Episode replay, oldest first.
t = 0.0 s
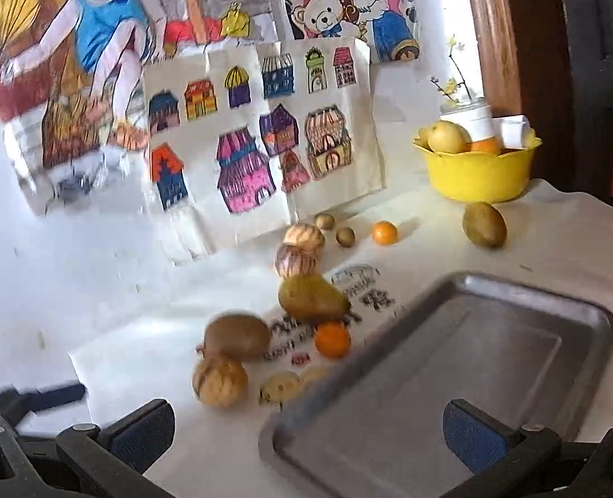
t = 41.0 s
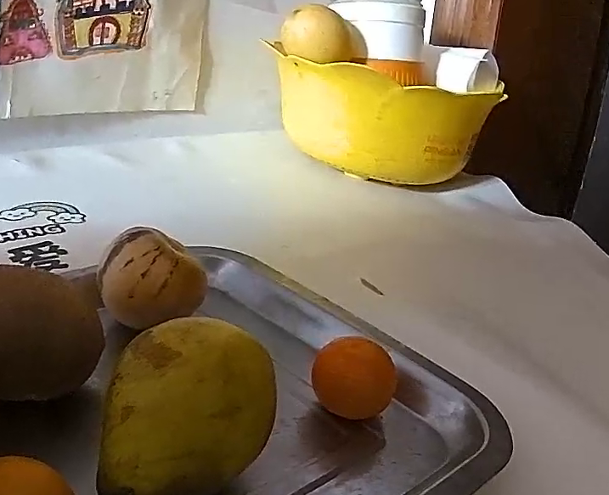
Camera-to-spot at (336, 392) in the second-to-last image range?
32.4 cm.
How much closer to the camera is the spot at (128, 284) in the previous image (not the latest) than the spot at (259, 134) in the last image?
11.4 cm.
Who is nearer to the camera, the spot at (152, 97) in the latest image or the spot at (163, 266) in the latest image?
The spot at (163, 266) in the latest image.
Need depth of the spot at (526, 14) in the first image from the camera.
57.5 cm.
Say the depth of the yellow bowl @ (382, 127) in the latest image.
47.8 cm.
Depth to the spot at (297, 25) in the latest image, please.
46.2 cm.
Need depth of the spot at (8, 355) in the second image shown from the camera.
18.8 cm.
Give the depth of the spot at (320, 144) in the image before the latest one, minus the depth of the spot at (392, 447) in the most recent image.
36.3 cm.
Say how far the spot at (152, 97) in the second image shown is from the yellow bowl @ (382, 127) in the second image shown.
20.2 cm.
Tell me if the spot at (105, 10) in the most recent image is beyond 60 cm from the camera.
No.
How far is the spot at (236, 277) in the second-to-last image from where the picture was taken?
54.3 cm.
